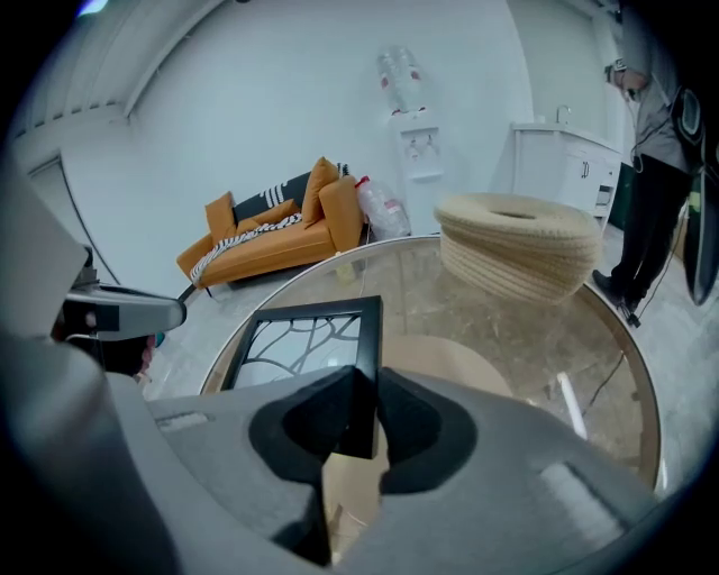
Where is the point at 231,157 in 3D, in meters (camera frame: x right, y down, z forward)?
(-1.194, -1.135, 1.116)

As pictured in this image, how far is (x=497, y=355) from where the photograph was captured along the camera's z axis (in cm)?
49.6

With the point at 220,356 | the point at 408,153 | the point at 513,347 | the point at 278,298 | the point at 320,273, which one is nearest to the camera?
the point at 220,356

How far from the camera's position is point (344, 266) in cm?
36.3

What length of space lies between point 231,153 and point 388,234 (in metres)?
1.596

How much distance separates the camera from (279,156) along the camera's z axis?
3.759 feet

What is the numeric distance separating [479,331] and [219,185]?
233.5 centimetres

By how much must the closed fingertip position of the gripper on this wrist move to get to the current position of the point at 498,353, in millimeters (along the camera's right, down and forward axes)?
(501, 207, 393)

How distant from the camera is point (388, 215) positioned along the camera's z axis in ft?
3.641

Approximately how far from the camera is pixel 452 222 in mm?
188

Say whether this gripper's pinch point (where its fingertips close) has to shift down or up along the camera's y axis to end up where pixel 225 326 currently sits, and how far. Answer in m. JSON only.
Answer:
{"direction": "down", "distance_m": 0.280}

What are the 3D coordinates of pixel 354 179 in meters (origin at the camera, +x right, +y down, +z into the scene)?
(-0.067, -0.811, 1.223)

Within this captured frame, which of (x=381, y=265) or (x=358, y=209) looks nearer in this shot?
(x=381, y=265)

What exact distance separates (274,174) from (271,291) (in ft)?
3.323

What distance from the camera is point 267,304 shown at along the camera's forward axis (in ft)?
0.989

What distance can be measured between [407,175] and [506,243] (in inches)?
41.66

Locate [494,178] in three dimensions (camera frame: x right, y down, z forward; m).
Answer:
(1.108, -0.875, 1.085)

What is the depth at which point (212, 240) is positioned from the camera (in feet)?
4.750

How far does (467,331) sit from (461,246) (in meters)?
0.539

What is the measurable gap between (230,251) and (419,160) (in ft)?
4.870

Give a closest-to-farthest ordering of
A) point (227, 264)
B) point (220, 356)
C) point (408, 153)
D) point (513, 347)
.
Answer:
1. point (220, 356)
2. point (513, 347)
3. point (408, 153)
4. point (227, 264)

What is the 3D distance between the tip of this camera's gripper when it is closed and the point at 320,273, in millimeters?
264

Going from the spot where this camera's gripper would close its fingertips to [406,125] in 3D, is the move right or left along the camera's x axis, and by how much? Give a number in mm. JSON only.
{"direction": "right", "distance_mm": 259}

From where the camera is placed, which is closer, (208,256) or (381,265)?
(381,265)

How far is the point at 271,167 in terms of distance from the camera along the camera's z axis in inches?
47.44

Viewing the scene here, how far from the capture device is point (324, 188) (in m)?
0.768

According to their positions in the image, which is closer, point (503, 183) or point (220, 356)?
point (220, 356)
